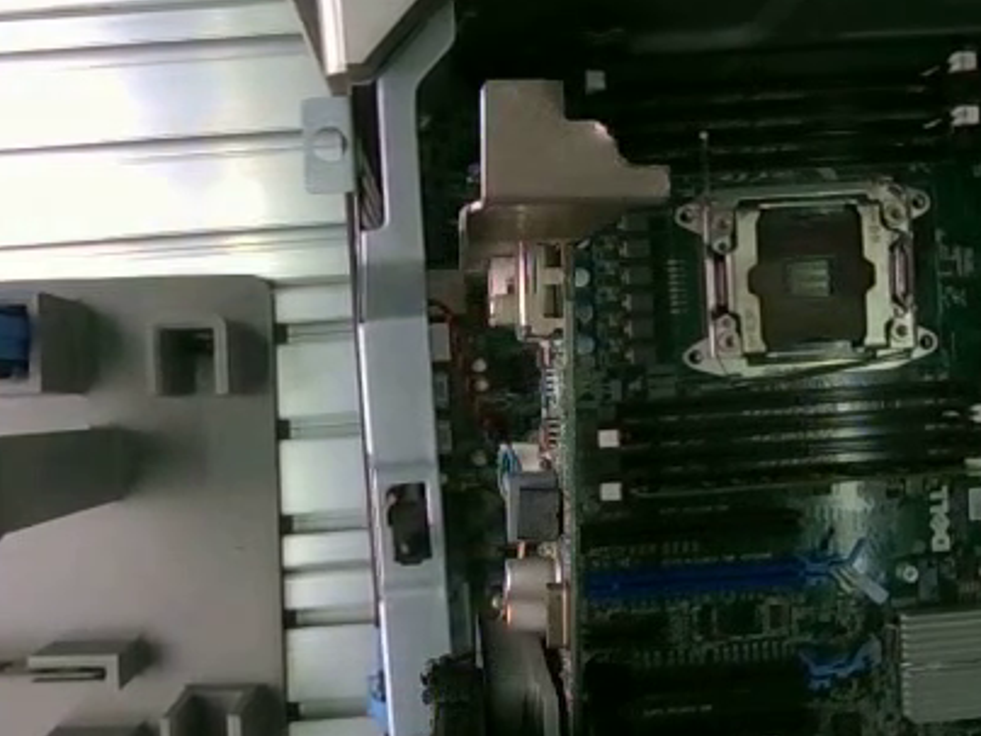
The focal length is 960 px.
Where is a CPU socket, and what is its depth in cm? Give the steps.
Position in the image: (809, 263)
Opposite edges: (706, 284), (912, 273)
Apparent size = √((912 - 706)² + (284 - 273)²) = 206 px
True size ≈ 8.3 cm
Distance = focal length · true size / apparent size = 960 · 8.3 / 206 = 38.7 cm
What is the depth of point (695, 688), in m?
0.39
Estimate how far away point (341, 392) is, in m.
0.40
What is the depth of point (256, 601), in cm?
39.6
